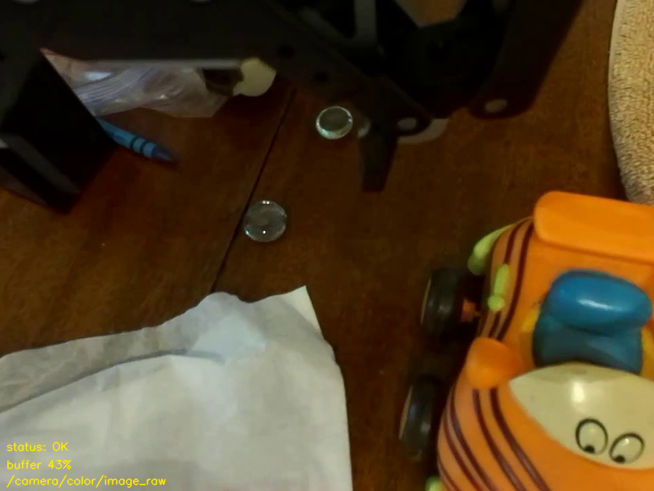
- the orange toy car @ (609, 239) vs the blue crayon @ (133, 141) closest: The orange toy car
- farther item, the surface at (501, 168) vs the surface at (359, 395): The surface at (501, 168)
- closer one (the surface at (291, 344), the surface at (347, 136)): The surface at (291, 344)
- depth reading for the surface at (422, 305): 196 millimeters
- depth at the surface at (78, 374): 207 millimeters
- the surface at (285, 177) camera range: 247 millimeters
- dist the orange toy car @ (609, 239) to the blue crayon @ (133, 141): 218 millimeters
